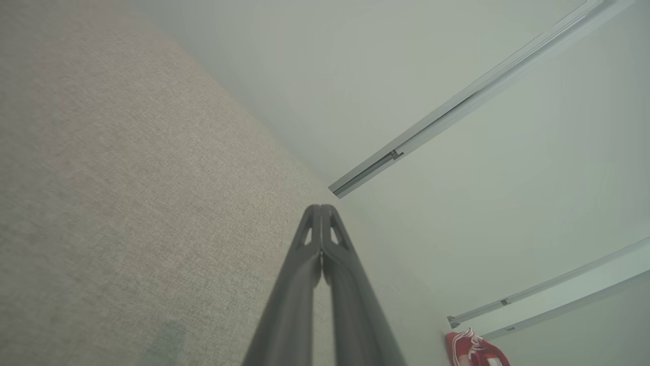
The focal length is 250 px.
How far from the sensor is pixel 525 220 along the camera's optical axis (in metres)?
0.88

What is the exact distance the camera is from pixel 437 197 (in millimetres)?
839

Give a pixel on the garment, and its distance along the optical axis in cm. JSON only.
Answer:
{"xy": [475, 350], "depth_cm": 45.0}

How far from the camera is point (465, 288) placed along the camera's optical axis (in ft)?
3.57

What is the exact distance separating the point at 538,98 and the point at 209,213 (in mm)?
856

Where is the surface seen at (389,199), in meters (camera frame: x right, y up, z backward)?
(0.218, -0.017, -0.848)

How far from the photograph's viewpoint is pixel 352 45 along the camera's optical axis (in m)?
0.58

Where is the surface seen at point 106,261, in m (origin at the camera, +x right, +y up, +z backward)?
(-0.123, -0.037, -0.134)

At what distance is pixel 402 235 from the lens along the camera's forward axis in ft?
3.06

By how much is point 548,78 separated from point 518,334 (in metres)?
1.01

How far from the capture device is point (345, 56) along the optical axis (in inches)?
23.34

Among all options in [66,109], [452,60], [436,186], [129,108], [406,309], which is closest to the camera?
[66,109]

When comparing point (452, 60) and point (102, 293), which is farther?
point (452, 60)

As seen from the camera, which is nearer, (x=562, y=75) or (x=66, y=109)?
(x=66, y=109)

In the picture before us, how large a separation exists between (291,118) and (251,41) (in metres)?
0.20

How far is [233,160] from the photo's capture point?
0.894 ft

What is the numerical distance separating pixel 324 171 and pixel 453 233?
0.55m

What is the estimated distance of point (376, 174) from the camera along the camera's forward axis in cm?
79.9
